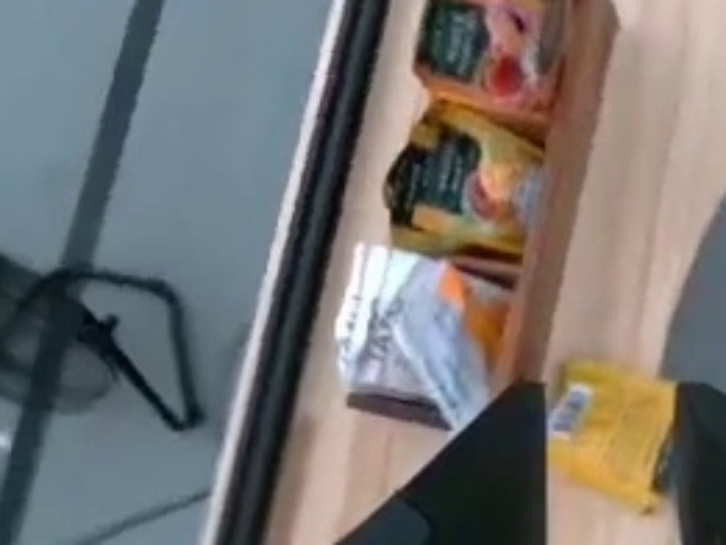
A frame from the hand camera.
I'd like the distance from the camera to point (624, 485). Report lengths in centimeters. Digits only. 42.5
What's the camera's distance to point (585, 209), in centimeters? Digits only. 47.2
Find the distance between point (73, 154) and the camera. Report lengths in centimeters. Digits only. 183.7
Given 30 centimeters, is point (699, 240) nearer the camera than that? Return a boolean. False
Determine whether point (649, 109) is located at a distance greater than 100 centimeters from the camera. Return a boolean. False
